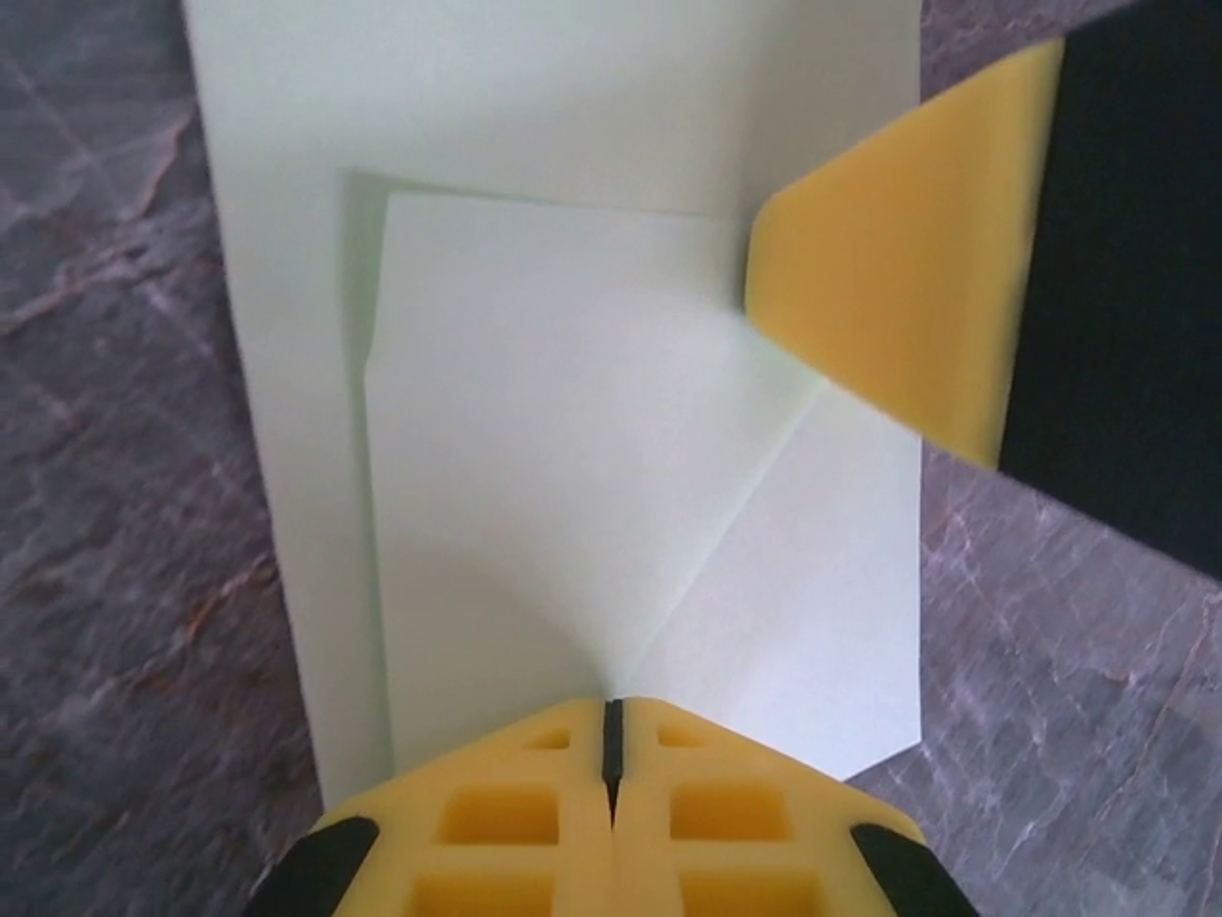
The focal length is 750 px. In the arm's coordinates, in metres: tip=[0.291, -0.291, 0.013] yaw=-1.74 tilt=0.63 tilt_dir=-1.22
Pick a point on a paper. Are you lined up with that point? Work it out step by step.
Paper: pixel (573, 440)
Spot straight below the gripper: (601, 730)
Gap right in the image: about -0.003 m
Gap up in the image: about 0.037 m
Image right, in the arm's axes = (cos(yaw), sin(yaw)) = (cos(-1.74), sin(-1.74)) = (-0.168, -0.986)
Image up, in the arm's axes = (-sin(yaw), cos(yaw)) = (0.986, -0.168)
Move = gap right * image right + gap up * image up = -0.003 * (-0.168, -0.986) + 0.037 * (0.986, -0.168) = (0.037, -0.003) m
New position = tip + move = (0.291, -0.291) + (0.037, -0.003) = (0.328, -0.294) m
Length of the move = sqrt(0.037^2 + (-0.003)^2) = 0.037 m
Lined up (within 0.02 m)? 0.037 >= 0.02, so no
